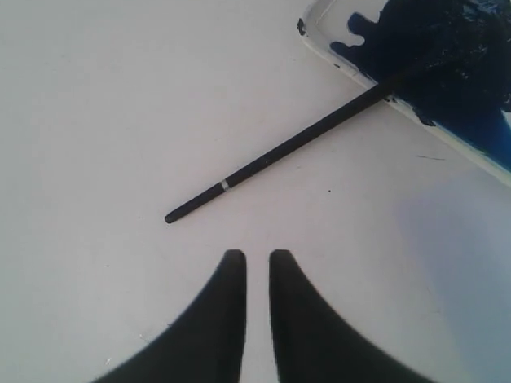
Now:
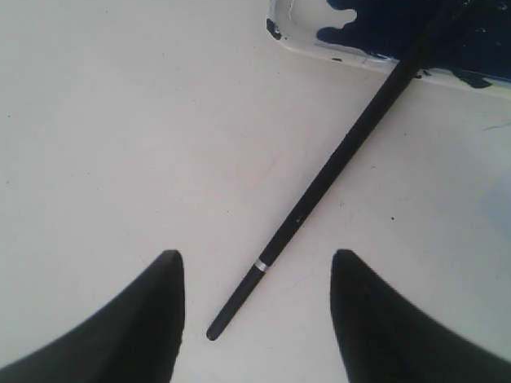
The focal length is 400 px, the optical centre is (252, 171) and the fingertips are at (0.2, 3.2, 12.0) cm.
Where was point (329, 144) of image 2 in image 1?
[305, 123]
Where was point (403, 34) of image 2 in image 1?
[389, 67]
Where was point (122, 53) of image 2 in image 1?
out of view
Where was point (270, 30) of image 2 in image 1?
[299, 26]
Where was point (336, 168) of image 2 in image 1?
[303, 139]
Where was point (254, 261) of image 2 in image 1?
[221, 179]
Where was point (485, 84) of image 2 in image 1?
[431, 124]
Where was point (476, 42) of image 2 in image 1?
[436, 93]
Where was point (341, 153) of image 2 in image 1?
[309, 132]
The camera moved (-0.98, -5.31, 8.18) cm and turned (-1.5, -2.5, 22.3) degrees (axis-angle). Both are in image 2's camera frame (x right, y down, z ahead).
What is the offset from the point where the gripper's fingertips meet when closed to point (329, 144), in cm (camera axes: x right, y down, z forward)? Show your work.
Same point in image 1: (305, 123)
Lens distortion: small
Without the rotation = (305, 123) rotated by (1.5, 2.5, -22.3) degrees = (298, 92)
Parallax in y = 92 - 144 = -52 px
Pixels from centre = 92 - 171 = -79 px
Depth = (focal length * move down - pixels from centre * move ahead) / parallax = (400 * (-5.31) - (-79) * 8.18) / (-52) = (-2124 - (-646.22)) / (-52) = -1477.78 / (-52) = 28.4 cm
Right of the camera = (x - centre x) * depth / focal length = (329 - 252) * 28.4 / 400 = 5.5 cm
Down from the camera = (y - centre y) * depth / focal length = (144 - 171) * 28.4 / 400 = -1.9 cm
Offset = (right, down, depth) - fingertips = (5.5, -1.9, 28.4) - (0.2, 3.2, 12.0) = (5.3, -5.1, 16.4) cm
Would the fingertips close on that exact spot? no
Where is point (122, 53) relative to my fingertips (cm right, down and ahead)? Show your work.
Same point in image 1: out of view, so can't triangulate
Depth by eye: about 30.1 cm
Right of the camera = (x - centre x) * depth / focal length = (122 - 252) * 30.1 / 400 = -9.8 cm
Down from the camera = (y - centre y) * depth / focal length = (53 - 171) * 30.1 / 400 = -8.9 cm
Offset = (right, down, depth) - fingertips = (-9.8, -8.9, 30.1) - (0.2, 3.2, 12.0) = (-10.0, -12.1, 18.1) cm
Would the fingertips close on that exact spot? no
